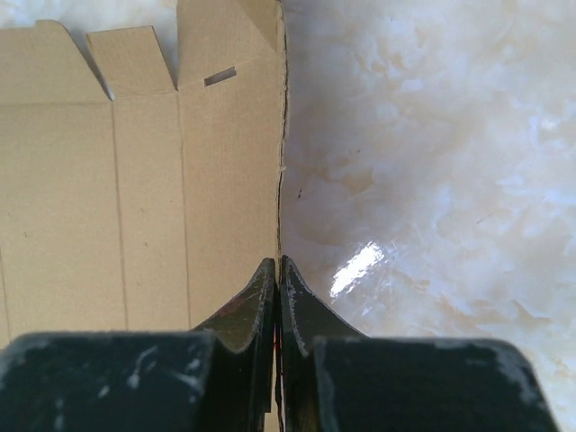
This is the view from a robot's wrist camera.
Q1. Between point <481, 108> and point <37, 47>, what's the distance?
a) 45.5 centimetres
b) 27.6 centimetres
c) 123.3 centimetres
d) 74.9 centimetres
A1. b

Q2. Between point <108, 403> and point <79, 265>, what's the distance?
a) 24.9 centimetres
b) 12.4 centimetres
c) 8.7 centimetres
d) 17.6 centimetres
A2. a

Q3. Between point <135, 170> and point <512, 27>, what's the distance?
a) 14.5 centimetres
b) 41.2 centimetres
c) 8.6 centimetres
d) 24.4 centimetres
A3. d

Q4. distance camera point <37, 47>
a) 21.8 centimetres
b) 11.1 centimetres
A4. a

Q5. farther from camera: point <79, 265> or point <512, 27>?
a) point <79, 265>
b) point <512, 27>
A5. a

Q6. Point <135, 170> further away than point <108, 403>?
a) No
b) Yes
A6. b

